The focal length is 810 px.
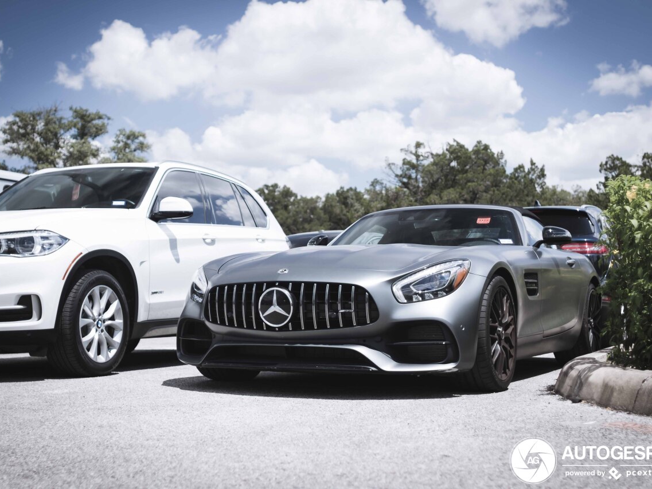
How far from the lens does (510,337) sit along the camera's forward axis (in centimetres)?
557

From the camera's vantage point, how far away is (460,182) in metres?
75.0

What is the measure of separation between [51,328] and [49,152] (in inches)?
2136

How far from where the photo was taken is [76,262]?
6.17m

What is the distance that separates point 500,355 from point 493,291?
464 mm

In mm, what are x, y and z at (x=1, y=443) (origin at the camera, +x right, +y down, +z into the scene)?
(-1508, 924, 3744)

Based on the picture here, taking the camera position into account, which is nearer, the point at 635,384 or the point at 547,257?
the point at 635,384

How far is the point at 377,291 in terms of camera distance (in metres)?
4.95

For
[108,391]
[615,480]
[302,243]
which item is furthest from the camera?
[302,243]

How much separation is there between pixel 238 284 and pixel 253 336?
1.24 feet

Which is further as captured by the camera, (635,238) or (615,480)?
(635,238)

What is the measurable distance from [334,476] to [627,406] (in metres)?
2.21

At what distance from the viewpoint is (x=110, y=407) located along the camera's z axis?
474 cm

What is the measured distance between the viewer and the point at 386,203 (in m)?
74.8

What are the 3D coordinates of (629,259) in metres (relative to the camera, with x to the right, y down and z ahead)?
(1.93, 0.10, 5.15)

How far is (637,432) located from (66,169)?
19.3 feet

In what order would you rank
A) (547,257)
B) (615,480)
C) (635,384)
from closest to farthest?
1. (615,480)
2. (635,384)
3. (547,257)

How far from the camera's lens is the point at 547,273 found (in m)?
6.44

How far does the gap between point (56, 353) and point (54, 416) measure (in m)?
1.77

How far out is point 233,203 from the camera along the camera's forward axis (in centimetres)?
860

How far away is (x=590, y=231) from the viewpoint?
10.1 metres

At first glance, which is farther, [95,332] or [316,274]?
[95,332]

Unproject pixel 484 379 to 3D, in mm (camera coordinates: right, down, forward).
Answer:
(1006, 854, 5123)
